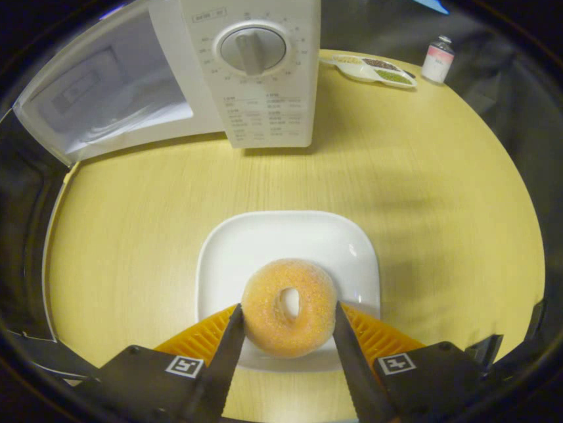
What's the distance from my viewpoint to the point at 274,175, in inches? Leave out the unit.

8.2

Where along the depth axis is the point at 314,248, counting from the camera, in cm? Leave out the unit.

16.9

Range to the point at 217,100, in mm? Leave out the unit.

147

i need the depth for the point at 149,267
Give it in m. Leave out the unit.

0.174

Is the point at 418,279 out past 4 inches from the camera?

yep

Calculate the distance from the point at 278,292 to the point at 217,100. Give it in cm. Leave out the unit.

17.4

